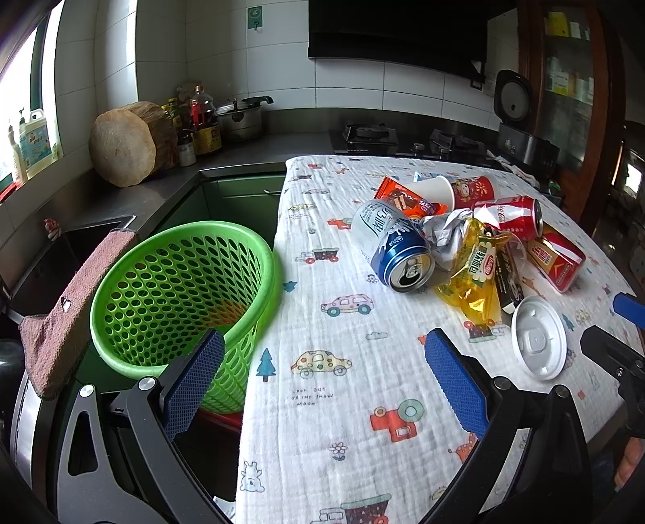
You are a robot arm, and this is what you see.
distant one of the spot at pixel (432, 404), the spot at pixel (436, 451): The spot at pixel (432, 404)
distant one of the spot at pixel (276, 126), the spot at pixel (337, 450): The spot at pixel (276, 126)
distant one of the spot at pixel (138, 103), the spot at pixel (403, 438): The spot at pixel (138, 103)
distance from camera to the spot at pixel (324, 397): 178 millimeters
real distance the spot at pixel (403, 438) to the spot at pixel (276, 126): 1247 millimeters
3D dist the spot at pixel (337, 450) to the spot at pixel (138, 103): 954 millimeters
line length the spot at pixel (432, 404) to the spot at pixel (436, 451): 42 millimeters
